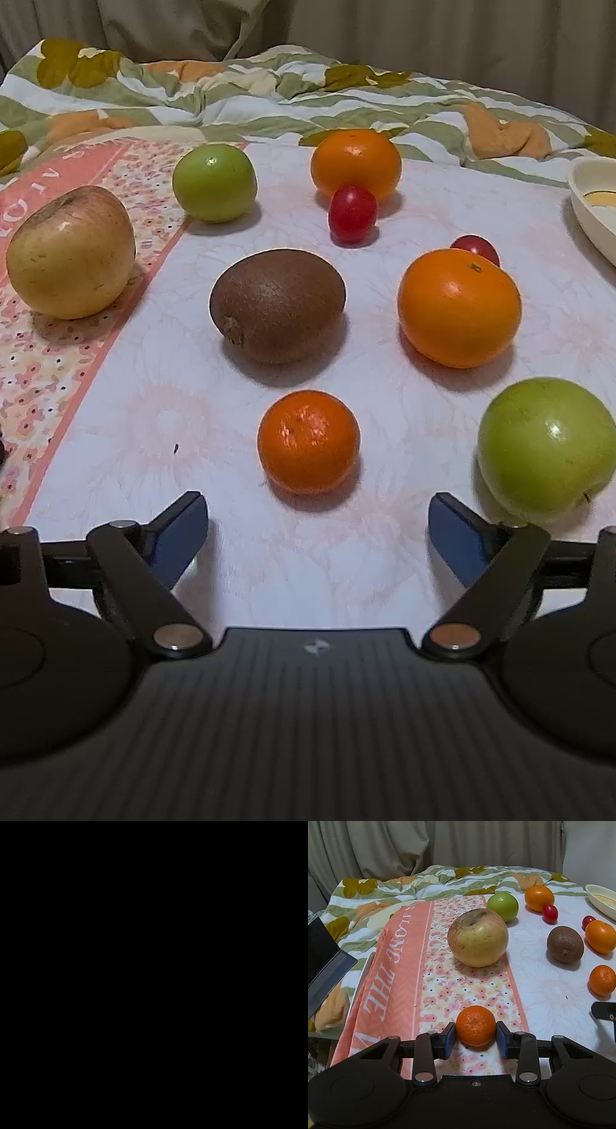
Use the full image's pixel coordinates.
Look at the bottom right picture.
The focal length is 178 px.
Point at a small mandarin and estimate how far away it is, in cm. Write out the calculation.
Location: (476, 1025)
Edges: (475, 1005), (475, 1047)
Span in the image = 1047 - 1005 = 42 px
Physical span ~ 3.6 cm
Distance = focal length * physical span / span in the image = 178 * 3.6 / 42 = 15.3 cm
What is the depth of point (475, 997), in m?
0.19
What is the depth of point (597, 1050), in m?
0.14
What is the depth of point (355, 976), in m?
0.49
